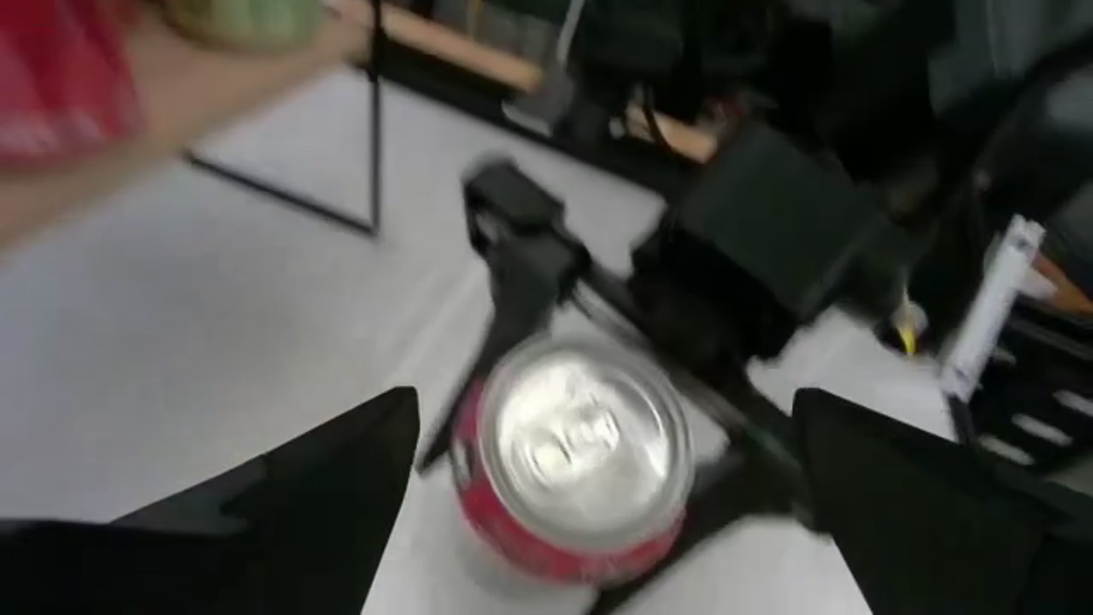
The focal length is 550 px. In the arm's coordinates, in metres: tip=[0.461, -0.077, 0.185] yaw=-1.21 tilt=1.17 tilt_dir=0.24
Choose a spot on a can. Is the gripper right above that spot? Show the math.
Can: at (571, 446)
Going straight down, the gripper lands at: (556, 487)
Error right in the picture ≈ 0.004 m
Error up in the picture ≈ 0.010 m
Picture right, in the arm's axes = (cos(yaw), sin(yaw)) = (cos(-1.21), sin(-1.21)) = (0.353, -0.936)
Picture up, in the arm's axes = (-sin(yaw), cos(yaw)) = (0.936, 0.353)
Move = error right × picture right + error up × picture up = 0.004 × (0.353, -0.936) + 0.010 × (0.936, 0.353) = (0.011, 0.000) m
Target = tip + move = (0.461, -0.077) + (0.011, 0.000) = (0.472, -0.077) m
Distance to move = √(0.011² + 0.000²) = 0.011 m
Lined up (within 0.02 m)? 0.011 < 0.02, so yes
